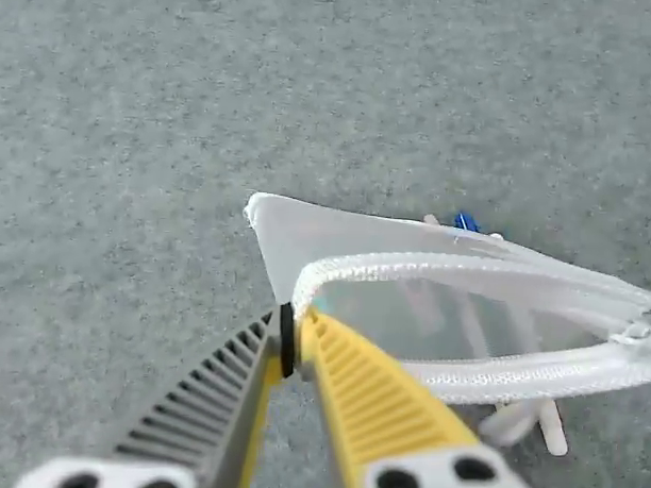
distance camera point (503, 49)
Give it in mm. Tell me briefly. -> It's 420 mm away.
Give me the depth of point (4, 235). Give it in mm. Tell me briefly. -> I'd estimate 318 mm.
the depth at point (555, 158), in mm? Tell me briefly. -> 381 mm.
